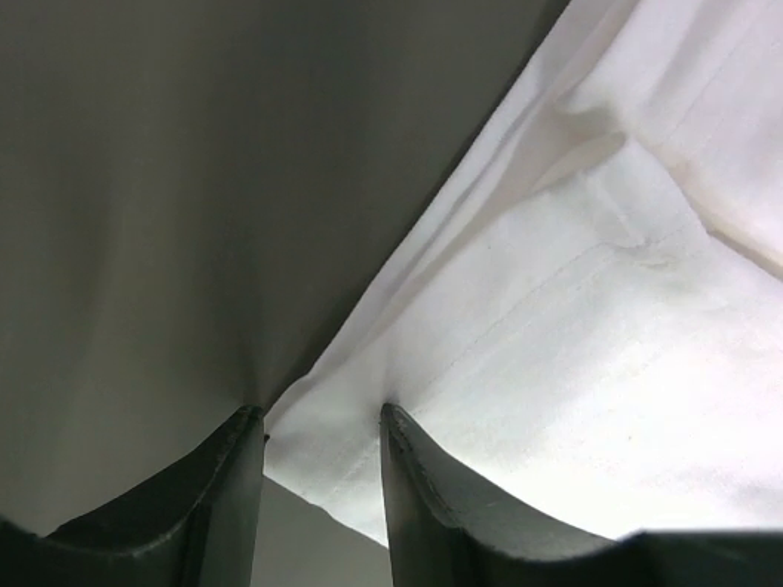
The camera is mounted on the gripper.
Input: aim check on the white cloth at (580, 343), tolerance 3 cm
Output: No
